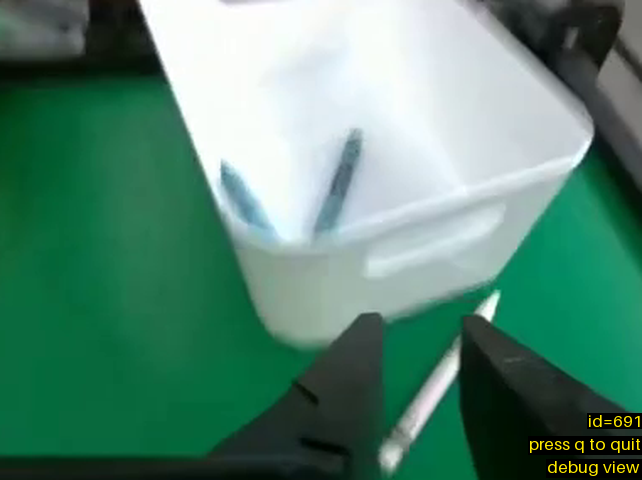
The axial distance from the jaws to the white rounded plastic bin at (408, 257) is 9 cm.
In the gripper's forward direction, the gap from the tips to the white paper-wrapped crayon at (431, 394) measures 9 cm.
